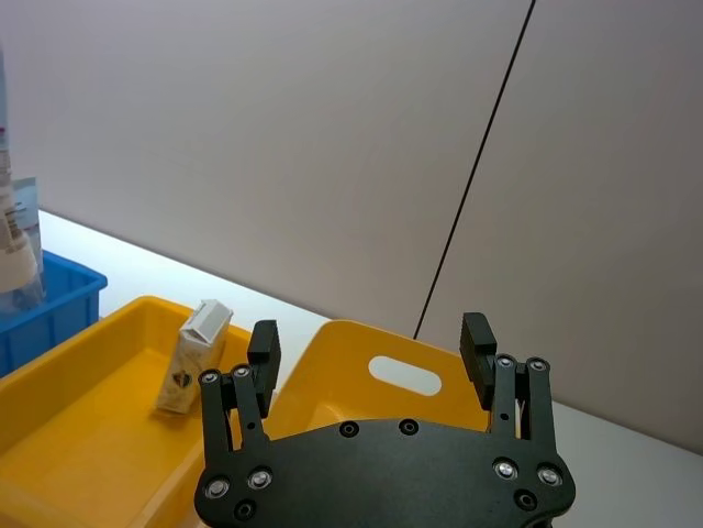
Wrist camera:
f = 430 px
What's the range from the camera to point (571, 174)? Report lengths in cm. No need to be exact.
51cm.
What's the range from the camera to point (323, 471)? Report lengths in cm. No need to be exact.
11cm.
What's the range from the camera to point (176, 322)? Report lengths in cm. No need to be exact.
49cm.
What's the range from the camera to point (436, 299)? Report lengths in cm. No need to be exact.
63cm.
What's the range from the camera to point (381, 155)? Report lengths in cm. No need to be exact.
57cm.
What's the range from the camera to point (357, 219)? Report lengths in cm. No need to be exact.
61cm.
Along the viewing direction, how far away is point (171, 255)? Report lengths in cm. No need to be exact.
72cm.
